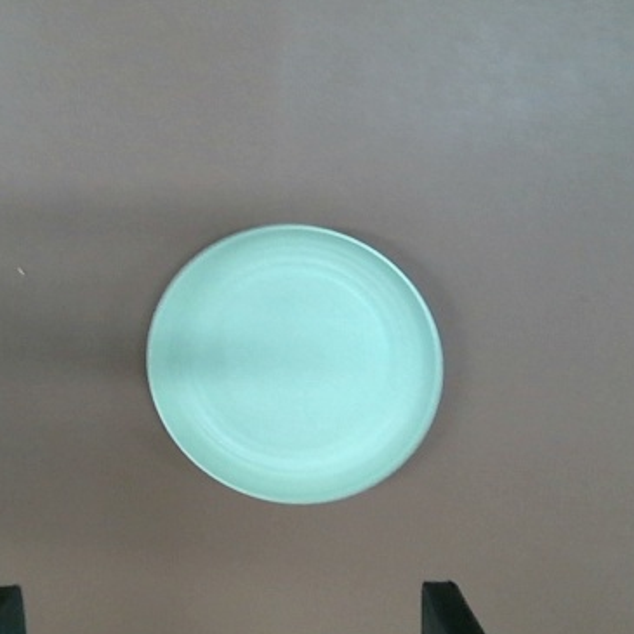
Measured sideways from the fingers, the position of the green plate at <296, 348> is 3.6 centimetres right.
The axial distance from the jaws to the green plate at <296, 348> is 37.4 centimetres.
